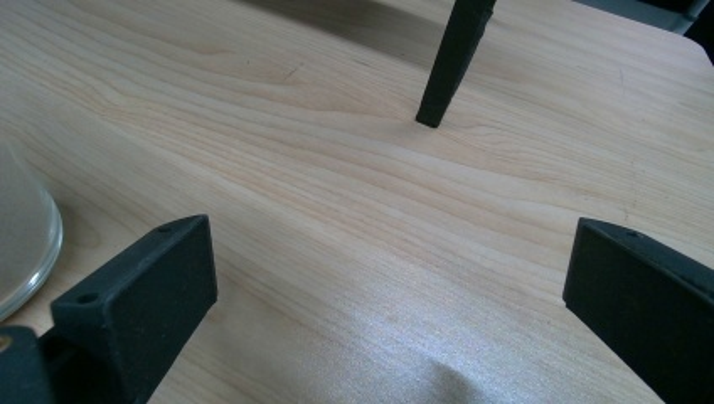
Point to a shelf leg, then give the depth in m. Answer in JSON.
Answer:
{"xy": [452, 58], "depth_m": 0.229}

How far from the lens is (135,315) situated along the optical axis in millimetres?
65

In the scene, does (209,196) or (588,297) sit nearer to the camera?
(588,297)

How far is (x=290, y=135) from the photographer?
23.5 centimetres

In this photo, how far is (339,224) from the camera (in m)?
0.19

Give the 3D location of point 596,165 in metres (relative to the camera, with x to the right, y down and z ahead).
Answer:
(0.178, -0.027, 0.269)

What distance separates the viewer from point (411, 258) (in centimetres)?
18.6

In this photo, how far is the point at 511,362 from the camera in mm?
157

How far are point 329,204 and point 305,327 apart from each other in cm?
7.0

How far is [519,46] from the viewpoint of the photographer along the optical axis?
401 millimetres

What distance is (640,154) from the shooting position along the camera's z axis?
0.952ft

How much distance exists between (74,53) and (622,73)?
20.08 inches

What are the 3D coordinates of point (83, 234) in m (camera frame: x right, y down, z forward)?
(-0.124, 0.015, 0.165)

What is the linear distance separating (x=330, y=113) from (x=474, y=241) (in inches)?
5.17

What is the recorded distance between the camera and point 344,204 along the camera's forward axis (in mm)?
203

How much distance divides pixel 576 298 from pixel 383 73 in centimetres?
25.5

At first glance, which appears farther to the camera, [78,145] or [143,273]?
[78,145]
